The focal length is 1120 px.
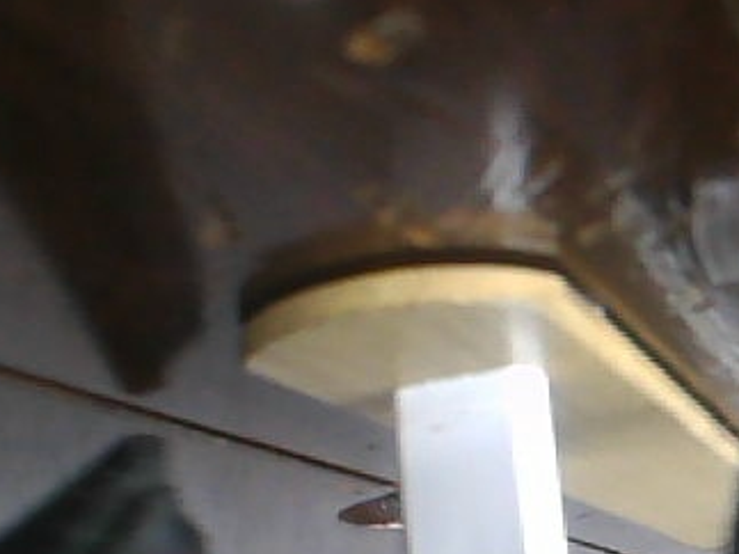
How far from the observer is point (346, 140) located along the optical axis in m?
0.07

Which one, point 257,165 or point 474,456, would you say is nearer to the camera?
point 257,165

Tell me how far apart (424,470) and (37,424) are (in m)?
0.04

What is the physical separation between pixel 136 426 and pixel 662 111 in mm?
75

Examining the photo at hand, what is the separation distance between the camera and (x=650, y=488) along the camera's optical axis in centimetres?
16.0

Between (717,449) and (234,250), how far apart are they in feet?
0.28

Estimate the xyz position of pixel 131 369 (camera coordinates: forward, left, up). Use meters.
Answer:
(0.106, 0.022, -0.008)

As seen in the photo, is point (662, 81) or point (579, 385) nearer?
point (662, 81)

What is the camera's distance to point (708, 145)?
0.07 meters

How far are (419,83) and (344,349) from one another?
36 mm

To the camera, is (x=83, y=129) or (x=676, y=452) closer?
(x=83, y=129)

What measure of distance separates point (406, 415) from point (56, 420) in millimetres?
37

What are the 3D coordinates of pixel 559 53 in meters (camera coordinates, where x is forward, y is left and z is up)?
(0.060, -0.010, 0.012)

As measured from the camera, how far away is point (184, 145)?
0.07 meters

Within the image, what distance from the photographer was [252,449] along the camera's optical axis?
0.452 ft

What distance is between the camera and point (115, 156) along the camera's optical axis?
0.228ft

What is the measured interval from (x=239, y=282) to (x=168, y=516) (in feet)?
0.10

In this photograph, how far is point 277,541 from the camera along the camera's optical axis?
201mm

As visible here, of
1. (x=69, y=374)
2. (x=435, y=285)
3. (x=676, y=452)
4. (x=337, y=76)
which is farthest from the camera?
(x=676, y=452)

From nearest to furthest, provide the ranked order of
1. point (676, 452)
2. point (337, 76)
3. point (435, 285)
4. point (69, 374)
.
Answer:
point (337, 76)
point (435, 285)
point (69, 374)
point (676, 452)

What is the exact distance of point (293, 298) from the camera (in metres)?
0.09

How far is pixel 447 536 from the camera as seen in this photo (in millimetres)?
100

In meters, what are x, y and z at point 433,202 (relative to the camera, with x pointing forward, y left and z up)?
(0.077, -0.004, 0.005)
